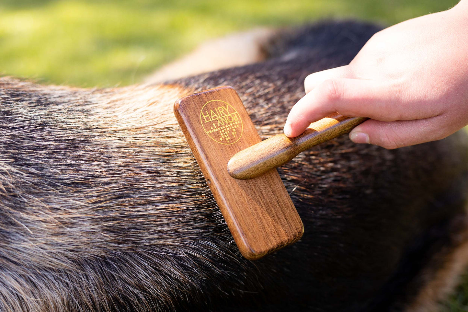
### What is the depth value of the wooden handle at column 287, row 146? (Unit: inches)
13.4

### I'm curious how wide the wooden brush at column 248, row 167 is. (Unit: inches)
4.1

